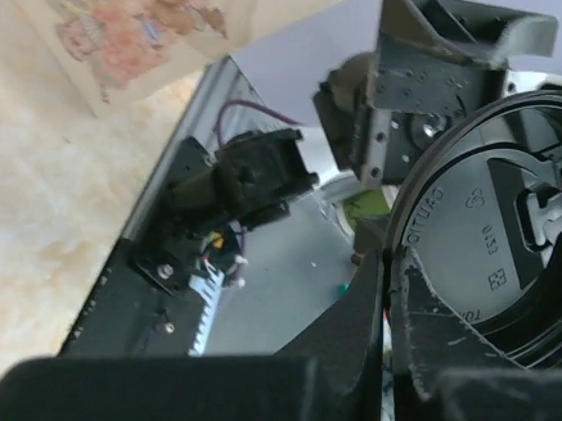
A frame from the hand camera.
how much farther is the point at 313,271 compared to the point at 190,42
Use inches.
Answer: 12.9 inches
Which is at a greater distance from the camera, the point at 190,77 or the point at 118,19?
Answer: The point at 190,77
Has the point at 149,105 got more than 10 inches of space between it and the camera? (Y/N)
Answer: Y
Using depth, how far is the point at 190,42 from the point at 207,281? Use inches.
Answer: 9.8 inches
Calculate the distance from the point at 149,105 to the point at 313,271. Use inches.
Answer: 13.3 inches
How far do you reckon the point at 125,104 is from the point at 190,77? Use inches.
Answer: 7.9 inches
